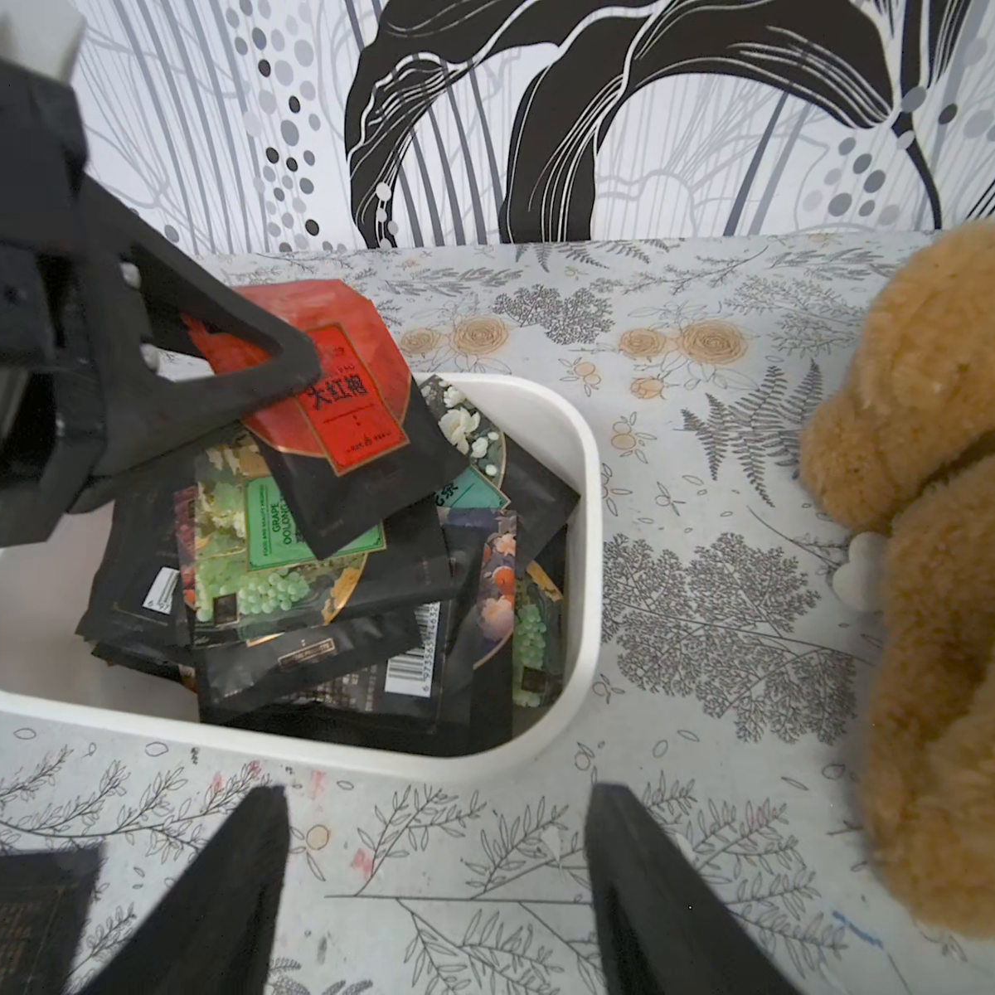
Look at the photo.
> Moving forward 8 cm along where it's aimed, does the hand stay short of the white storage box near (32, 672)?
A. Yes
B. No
A.
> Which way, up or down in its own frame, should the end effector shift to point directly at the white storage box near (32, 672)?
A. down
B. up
A.
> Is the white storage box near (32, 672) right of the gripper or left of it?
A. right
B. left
B.
